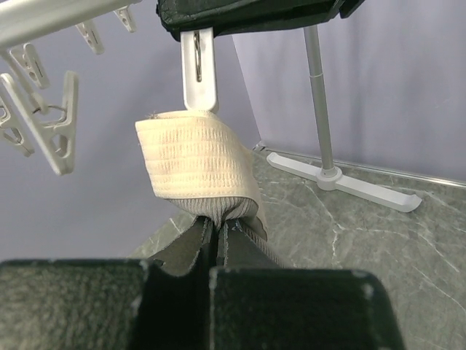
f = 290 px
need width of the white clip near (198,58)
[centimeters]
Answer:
around 1.5 centimeters
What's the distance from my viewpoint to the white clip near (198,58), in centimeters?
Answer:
around 12.9 centimeters
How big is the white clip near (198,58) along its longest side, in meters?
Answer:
around 0.036 meters
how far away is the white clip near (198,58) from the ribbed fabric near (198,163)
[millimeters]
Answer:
around 48 millimeters
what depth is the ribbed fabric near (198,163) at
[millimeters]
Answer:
around 123 millimeters
